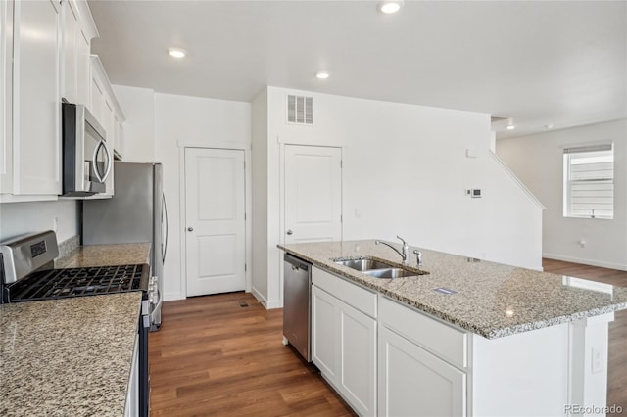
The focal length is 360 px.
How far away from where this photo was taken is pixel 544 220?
24.9ft

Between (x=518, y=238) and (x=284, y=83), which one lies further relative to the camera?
(x=518, y=238)

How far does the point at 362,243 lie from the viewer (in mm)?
3416

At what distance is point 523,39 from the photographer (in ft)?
10.1

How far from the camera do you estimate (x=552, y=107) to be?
5406 millimetres

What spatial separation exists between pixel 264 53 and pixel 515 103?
3834 mm

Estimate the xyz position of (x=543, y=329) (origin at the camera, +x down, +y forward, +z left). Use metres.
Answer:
(0.49, 1.47, -0.94)

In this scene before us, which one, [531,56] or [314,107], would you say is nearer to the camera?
[531,56]

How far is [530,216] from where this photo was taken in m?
6.06

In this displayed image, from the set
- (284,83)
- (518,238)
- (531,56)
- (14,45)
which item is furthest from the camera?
(518,238)

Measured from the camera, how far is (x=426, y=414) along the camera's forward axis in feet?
5.05

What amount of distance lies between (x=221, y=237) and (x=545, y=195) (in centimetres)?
665

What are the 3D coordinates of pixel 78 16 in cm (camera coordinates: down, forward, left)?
(-97, 182, 118)

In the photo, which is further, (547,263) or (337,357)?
(547,263)

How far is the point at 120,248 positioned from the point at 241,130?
2398mm

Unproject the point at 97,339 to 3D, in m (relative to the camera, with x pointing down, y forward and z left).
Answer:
(0.41, 1.12, 0.67)

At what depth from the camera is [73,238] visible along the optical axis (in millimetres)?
3098

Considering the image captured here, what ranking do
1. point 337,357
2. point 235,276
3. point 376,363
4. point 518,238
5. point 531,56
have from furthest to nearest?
1. point 518,238
2. point 235,276
3. point 531,56
4. point 337,357
5. point 376,363

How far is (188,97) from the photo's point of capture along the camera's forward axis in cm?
463

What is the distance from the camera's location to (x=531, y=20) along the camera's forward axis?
273cm

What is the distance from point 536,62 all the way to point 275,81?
2706 millimetres

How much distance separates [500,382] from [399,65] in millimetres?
3067

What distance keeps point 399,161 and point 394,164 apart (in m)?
0.10
